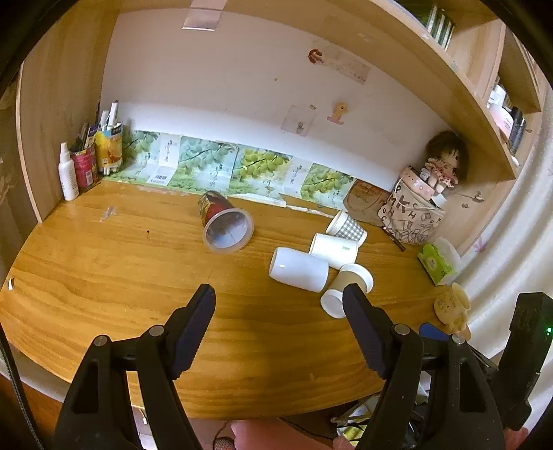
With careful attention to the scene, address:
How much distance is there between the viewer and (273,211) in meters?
0.513

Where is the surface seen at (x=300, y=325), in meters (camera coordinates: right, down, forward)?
(0.037, 0.146, 0.309)

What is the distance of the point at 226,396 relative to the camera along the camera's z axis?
19.6 centimetres

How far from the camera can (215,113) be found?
445 millimetres

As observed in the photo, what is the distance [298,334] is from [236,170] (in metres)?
0.441

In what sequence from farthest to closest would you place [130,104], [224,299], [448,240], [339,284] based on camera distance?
1. [448,240]
2. [130,104]
3. [339,284]
4. [224,299]

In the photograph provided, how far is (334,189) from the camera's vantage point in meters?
0.638

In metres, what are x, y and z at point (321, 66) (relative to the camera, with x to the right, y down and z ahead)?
(0.107, -0.395, 0.390)

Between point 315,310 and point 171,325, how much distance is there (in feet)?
0.972

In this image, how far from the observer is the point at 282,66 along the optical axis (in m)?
0.385

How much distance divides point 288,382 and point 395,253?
1.631ft

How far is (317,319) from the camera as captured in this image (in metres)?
0.327

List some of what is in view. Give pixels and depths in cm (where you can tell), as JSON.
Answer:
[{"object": "brown-sleeved cup", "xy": [344, 278], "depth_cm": 34.0}, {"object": "cream mug", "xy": [453, 306]}, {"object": "wooden desk", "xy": [104, 277], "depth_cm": 24.3}, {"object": "clear plastic cup", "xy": [226, 227]}]

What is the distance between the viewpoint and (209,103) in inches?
16.74

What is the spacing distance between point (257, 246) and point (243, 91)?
36.1 centimetres

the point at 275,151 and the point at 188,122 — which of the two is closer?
the point at 188,122

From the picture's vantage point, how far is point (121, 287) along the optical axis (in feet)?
0.807

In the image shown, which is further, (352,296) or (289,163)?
(289,163)
